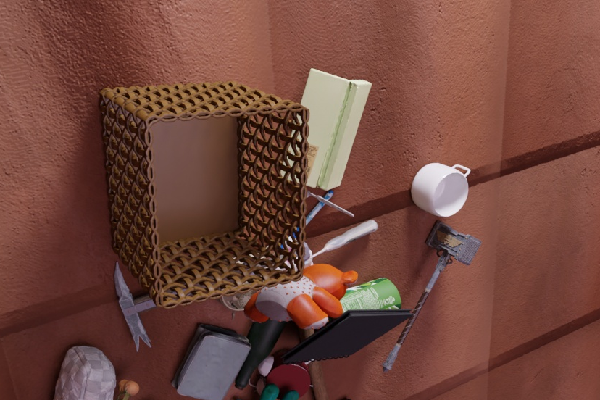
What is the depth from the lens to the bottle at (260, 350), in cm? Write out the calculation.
Edge pixels: (271, 320), (235, 387)
Real span parallel to the image plane ≈ 13.7 cm
Span in pixels = √((271 - 235)² + (387 - 320)²) = 76 px
Focal length ≈ 660 px
Depth = focal length × real span / span in pixels = 660 × 13.7 / 76 = 119.0 cm
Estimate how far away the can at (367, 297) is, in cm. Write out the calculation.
Edge pixels: (340, 299), (400, 296)
Real span parallel to the image plane ≈ 11.5 cm
Span in pixels = √((400 - 340)² + (299 - 296)²) = 60 px
Depth = focal length × real span / span in pixels = 660 × 11.5 / 60 = 126.5 cm
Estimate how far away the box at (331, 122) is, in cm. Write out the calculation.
Edge pixels: (340, 77), (310, 187)
Real span parallel to the image plane ≈ 18.9 cm
Span in pixels = √((340 - 310)² + (187 - 77)²) = 114 px
Depth = focal length × real span / span in pixels = 660 × 18.9 / 114 = 109.4 cm
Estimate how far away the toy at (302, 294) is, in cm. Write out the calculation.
Edge pixels: (256, 322), (355, 271)
Real span parallel to the image plane ≈ 18.5 cm
Span in pixels = √((355 - 256)² + (322 - 271)²) = 111 px
Depth = focal length × real span / span in pixels = 660 × 18.5 / 111 = 110.0 cm
